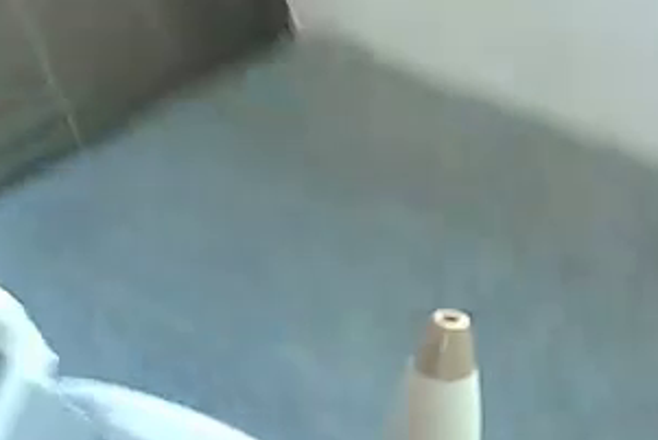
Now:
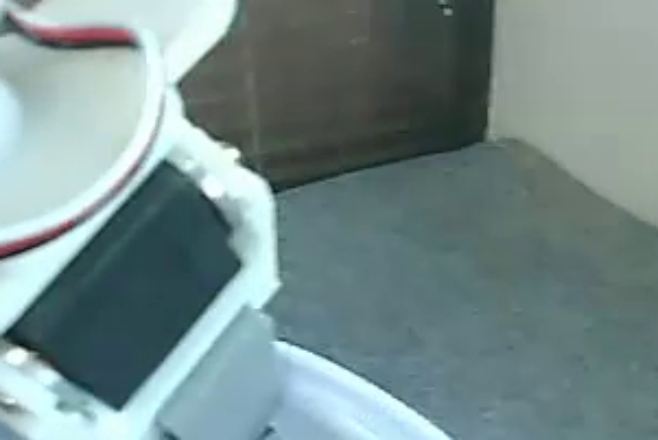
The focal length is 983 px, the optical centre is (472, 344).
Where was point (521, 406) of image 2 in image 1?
[388, 321]
